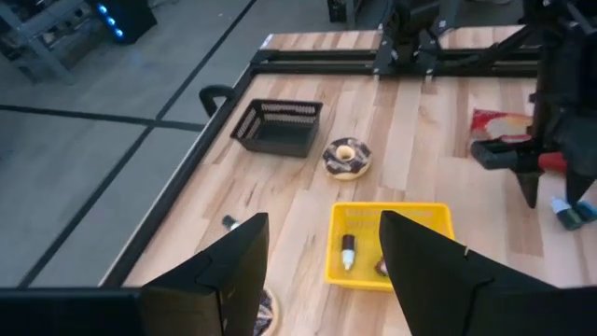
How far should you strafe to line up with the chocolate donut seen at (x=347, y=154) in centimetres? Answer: 7.0 centimeters to the right
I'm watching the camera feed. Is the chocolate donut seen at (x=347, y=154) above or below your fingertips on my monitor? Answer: above
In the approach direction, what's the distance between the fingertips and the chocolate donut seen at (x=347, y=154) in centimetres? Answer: 40.6 centimeters
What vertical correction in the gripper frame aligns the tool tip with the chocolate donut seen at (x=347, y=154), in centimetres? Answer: 9.7 centimeters down
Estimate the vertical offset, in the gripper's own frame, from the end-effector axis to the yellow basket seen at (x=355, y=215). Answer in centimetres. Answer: 15.4 centimeters down
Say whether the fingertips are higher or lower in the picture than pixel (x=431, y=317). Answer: higher
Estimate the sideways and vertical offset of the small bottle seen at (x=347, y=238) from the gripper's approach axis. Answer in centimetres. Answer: 5.6 centimeters to the right, then 18.4 centimeters down
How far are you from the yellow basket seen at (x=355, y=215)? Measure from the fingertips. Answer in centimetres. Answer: 33.8 centimeters
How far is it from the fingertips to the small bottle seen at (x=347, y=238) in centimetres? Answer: 33.9 centimeters
